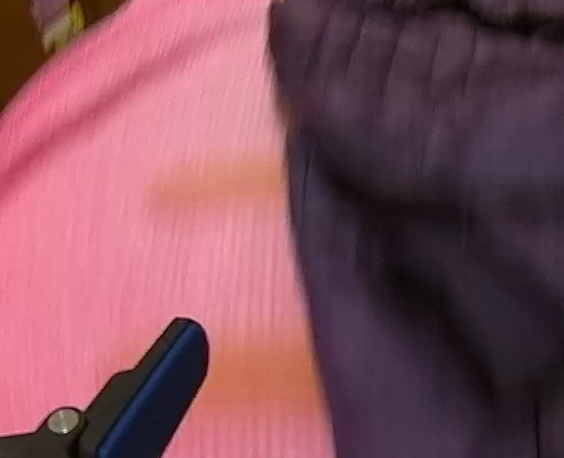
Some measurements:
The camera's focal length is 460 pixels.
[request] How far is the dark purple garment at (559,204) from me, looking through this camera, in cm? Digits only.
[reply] 16.6
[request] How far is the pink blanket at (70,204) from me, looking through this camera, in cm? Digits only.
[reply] 28.0
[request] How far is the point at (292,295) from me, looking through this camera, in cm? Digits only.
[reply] 20.0
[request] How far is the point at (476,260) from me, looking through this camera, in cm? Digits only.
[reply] 16.6
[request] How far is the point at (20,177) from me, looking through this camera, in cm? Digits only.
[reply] 30.6
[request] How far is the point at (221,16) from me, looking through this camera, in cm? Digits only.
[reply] 42.1
